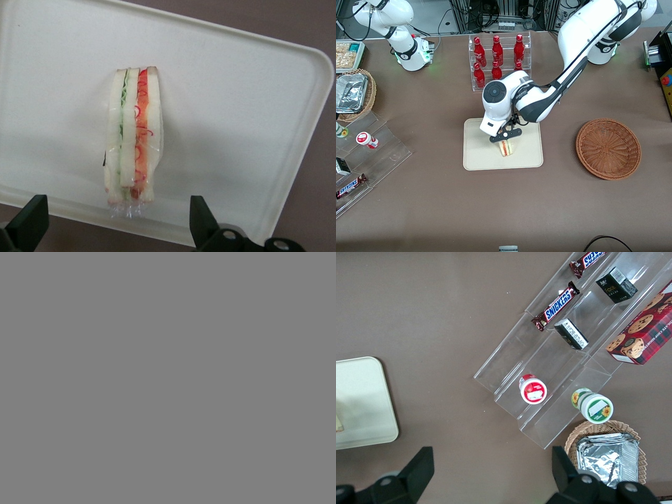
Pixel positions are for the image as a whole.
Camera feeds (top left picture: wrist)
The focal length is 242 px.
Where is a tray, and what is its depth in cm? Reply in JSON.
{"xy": [236, 105], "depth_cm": 27.7}
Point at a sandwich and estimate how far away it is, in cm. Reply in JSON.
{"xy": [133, 134], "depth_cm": 22.1}
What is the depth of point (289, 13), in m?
0.26
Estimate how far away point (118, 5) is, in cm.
26.0
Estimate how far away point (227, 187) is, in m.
0.30
